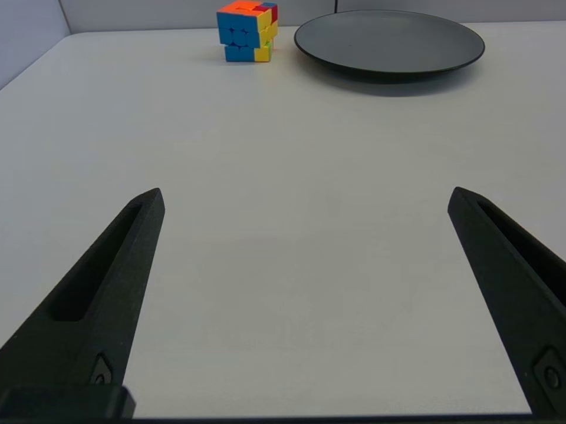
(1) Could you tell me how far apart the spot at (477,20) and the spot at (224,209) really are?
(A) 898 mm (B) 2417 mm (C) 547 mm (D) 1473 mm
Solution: C
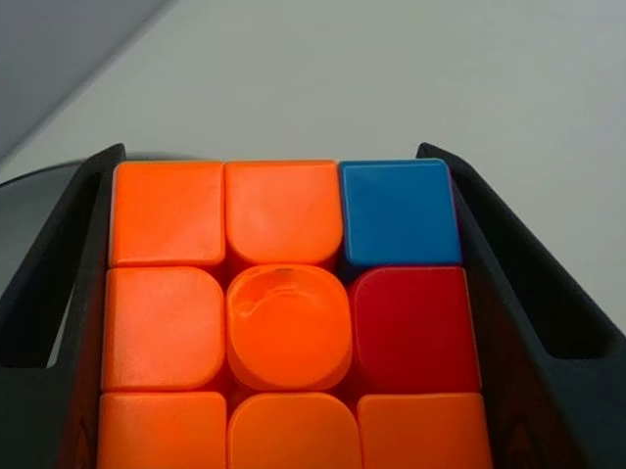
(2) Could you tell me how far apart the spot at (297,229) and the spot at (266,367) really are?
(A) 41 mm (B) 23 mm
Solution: B
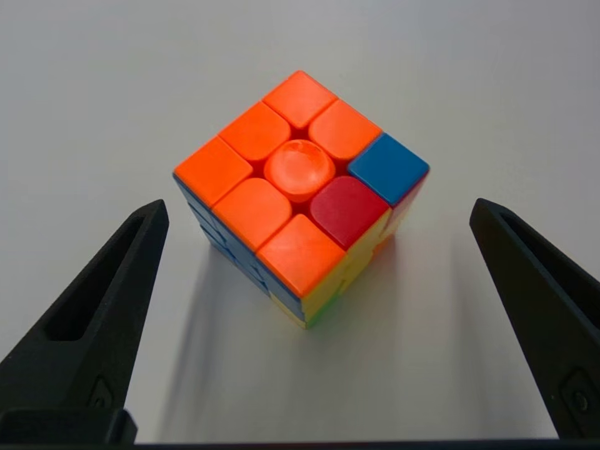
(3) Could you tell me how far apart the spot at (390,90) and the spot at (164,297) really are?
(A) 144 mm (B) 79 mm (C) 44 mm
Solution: A
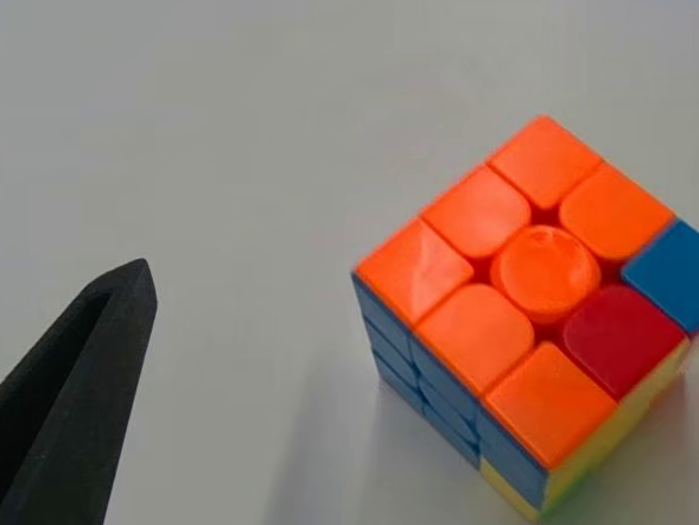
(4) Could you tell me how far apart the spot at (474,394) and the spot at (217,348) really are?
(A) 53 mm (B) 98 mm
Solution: B
